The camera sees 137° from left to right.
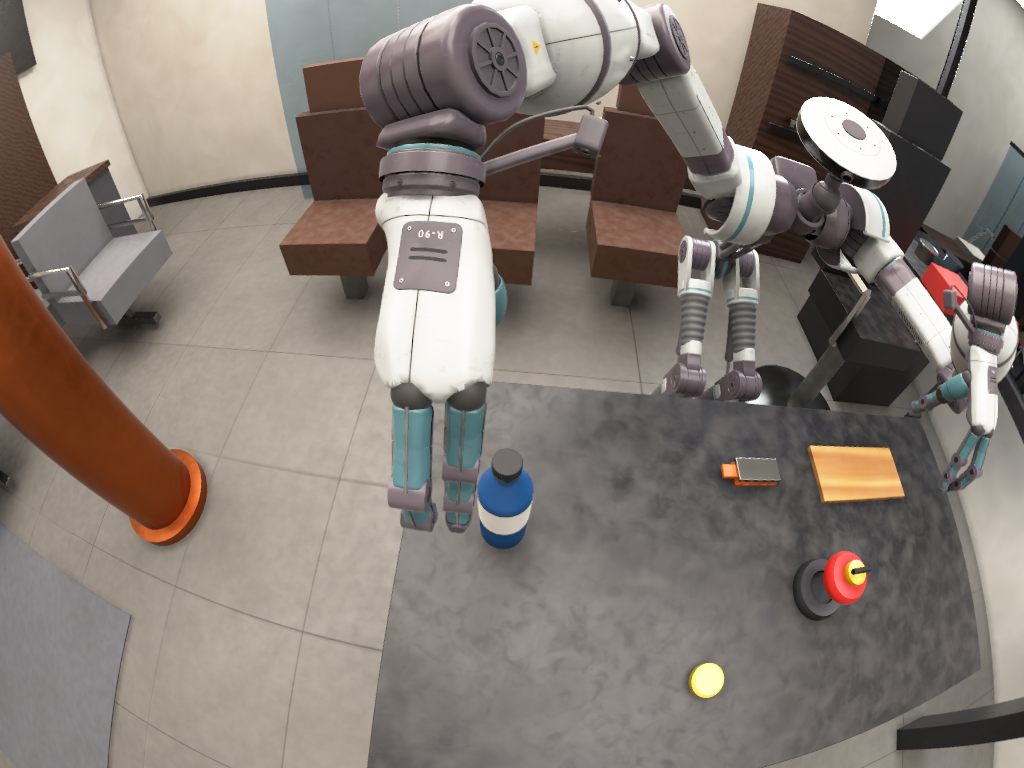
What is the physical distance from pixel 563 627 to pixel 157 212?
4747mm

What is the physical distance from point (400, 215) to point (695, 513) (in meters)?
0.617

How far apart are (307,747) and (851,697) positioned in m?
1.467

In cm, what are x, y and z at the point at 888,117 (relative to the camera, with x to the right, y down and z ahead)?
(129.5, -91.7, 86.0)

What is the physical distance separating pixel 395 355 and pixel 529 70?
21.0 centimetres

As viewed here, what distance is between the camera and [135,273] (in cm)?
165.7

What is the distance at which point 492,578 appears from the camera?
0.560 m

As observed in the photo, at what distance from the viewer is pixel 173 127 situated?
247.7cm

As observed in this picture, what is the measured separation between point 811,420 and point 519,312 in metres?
1.555

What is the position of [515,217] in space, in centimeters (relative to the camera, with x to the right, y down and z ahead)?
(1.5, -73.6, 180.1)

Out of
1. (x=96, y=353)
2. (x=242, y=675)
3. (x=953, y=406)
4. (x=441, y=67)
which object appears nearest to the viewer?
(x=441, y=67)

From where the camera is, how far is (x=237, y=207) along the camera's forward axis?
9.350ft

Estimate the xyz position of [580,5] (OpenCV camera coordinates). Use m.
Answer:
(0.050, -0.279, 0.227)

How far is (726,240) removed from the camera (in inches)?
33.50

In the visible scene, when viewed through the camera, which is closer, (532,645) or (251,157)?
(532,645)

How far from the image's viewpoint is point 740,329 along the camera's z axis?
127.2cm

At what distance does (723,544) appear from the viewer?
1.941ft

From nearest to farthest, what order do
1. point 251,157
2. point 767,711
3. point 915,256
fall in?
1. point 767,711
2. point 915,256
3. point 251,157

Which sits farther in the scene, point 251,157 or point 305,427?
point 251,157

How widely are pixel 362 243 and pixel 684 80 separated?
146.7 centimetres

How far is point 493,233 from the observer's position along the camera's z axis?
1.713 m

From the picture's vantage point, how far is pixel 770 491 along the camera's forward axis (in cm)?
64.7

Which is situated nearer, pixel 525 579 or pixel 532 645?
pixel 532 645
